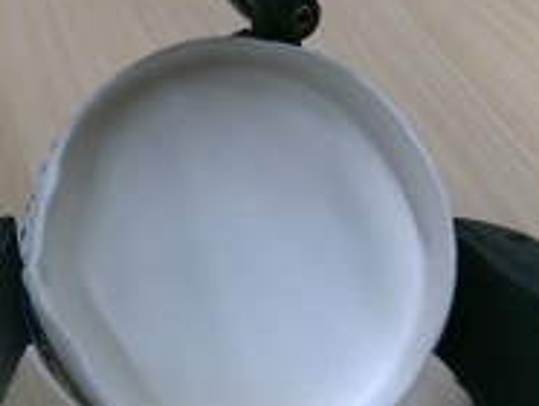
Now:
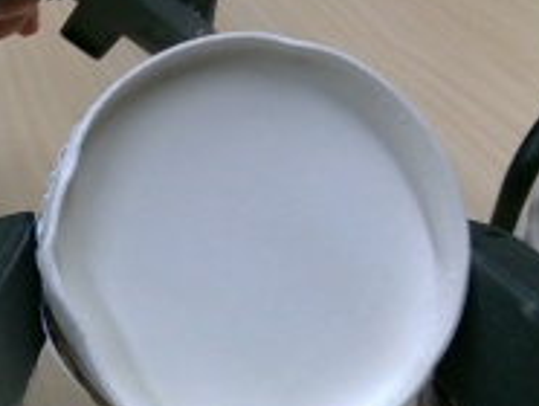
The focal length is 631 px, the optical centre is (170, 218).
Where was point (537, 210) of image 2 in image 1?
out of view
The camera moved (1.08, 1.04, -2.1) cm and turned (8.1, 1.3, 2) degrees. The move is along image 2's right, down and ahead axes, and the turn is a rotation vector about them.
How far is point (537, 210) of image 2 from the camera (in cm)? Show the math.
In image 1: out of view, so can't triangulate
Estimated depth ≈ 15.6 cm
